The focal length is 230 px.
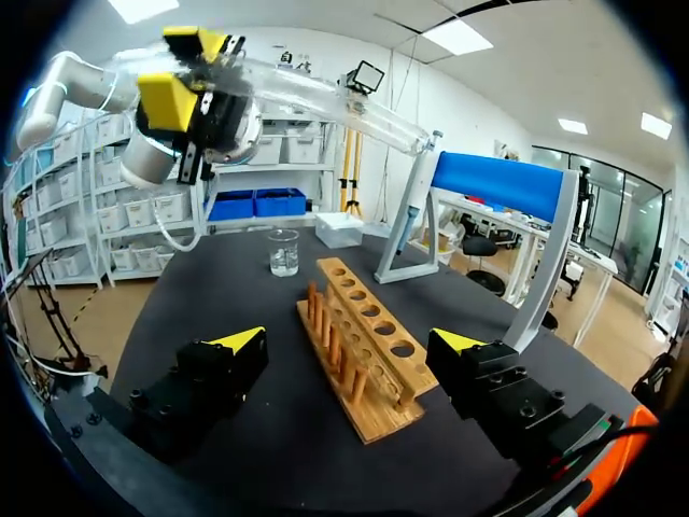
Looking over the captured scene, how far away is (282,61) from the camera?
65.77 inches

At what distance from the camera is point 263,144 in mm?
1479

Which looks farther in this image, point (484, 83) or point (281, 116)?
point (484, 83)

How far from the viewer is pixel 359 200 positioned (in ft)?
8.643

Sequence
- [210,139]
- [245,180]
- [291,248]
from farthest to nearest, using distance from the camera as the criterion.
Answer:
1. [245,180]
2. [291,248]
3. [210,139]

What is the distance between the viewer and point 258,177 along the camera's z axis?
211.6 cm

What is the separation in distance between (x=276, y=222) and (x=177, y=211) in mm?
977

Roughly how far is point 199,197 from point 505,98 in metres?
4.560

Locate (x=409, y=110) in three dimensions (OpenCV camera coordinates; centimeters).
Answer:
(77.9, -181.8, 245.0)

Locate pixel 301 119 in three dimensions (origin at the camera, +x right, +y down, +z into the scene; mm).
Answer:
(-376, -1056, 1566)

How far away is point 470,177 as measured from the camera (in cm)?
29.3

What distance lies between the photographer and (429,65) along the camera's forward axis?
88.72 inches

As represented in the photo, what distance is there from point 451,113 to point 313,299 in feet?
11.764

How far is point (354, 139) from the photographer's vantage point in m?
2.189

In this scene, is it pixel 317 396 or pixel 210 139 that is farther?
pixel 317 396

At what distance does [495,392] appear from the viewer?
0.050m

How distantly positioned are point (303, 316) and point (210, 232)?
6.511 ft

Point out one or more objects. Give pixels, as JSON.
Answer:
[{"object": "rack", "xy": [362, 340]}, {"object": "tube", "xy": [333, 105]}, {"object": "beaker", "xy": [284, 251]}]
